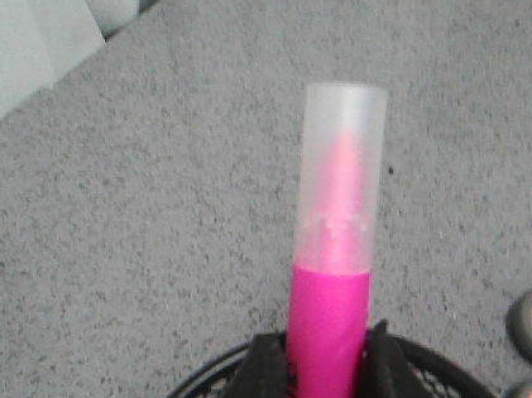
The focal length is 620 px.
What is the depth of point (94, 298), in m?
0.284
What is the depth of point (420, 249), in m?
0.298
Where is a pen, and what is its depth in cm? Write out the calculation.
Position in the image: (343, 135)
Opposite edges: (290, 305), (367, 312)
Size in pixels = sqrt((367 - 290)**2 + (312 - 305)**2) = 77 px
Actual size ~ 1.3 cm
Distance from the camera = focal length * actual size / size in pixels = 620 * 1.3 / 77 = 10.5 cm
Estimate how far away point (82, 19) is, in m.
0.416
